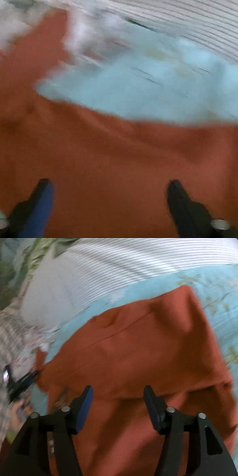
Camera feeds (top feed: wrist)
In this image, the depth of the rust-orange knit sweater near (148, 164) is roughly one hundred eighty-three millimetres.
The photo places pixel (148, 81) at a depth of two hundred sixty-eight millimetres.
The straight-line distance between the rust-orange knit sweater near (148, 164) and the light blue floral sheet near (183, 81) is one hundred forty-three millimetres.
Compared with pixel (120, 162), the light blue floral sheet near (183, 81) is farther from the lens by ninety-three millimetres.
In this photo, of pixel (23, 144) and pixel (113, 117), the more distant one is pixel (113, 117).
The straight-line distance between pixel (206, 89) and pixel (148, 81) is eighty-one millimetres.
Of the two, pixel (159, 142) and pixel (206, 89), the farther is pixel (206, 89).
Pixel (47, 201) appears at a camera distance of ninety-eight millimetres.
